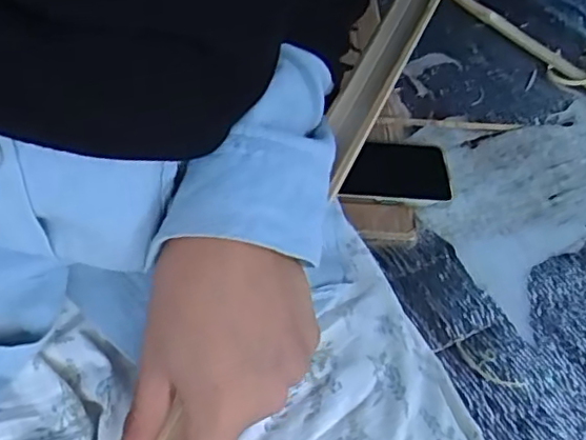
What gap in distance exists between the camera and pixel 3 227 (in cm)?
26.1

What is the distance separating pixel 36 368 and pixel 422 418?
0.206 meters

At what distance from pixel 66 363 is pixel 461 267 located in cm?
36.2

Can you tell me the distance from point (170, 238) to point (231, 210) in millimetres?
30

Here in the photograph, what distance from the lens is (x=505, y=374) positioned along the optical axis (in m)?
0.504

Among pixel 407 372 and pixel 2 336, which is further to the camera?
pixel 407 372

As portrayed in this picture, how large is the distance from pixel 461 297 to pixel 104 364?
0.329m

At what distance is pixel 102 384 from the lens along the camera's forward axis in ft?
1.083

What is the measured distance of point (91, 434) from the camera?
1.066ft

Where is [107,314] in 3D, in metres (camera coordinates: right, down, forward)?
(-0.097, 0.049, 0.340)

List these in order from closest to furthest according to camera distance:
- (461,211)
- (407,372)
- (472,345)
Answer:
(407,372), (472,345), (461,211)

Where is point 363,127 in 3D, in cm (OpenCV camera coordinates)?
(4.0, -5.2, 36.3)

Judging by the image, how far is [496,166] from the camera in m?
0.673

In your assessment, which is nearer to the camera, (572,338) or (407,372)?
(407,372)

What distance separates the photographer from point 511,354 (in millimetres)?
517

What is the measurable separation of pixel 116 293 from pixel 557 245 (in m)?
0.429

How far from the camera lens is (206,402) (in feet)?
0.882

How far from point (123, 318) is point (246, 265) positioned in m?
0.104

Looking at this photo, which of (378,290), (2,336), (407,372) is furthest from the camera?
(378,290)

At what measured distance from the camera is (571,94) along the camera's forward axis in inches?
29.59

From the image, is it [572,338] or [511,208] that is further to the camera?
[511,208]

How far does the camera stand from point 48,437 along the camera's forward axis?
32.2 centimetres

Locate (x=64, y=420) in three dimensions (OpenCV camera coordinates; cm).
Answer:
(-11.3, 10.0, 32.3)
